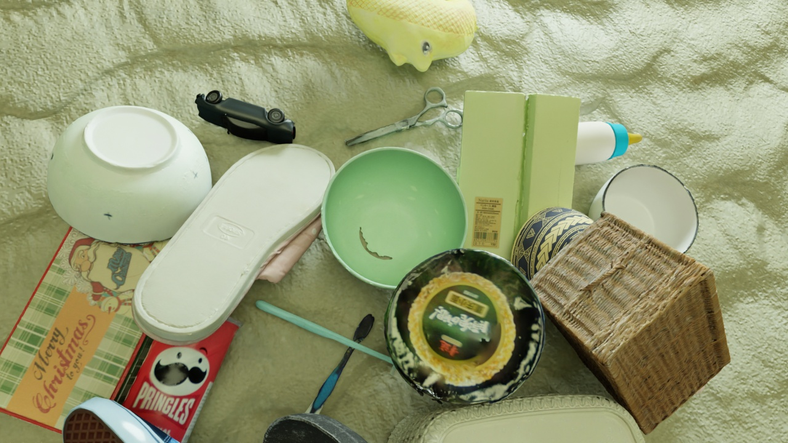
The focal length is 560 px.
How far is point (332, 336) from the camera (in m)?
0.570
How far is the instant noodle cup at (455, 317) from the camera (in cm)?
53.4
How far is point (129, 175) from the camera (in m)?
0.518
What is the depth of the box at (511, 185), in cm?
62.5
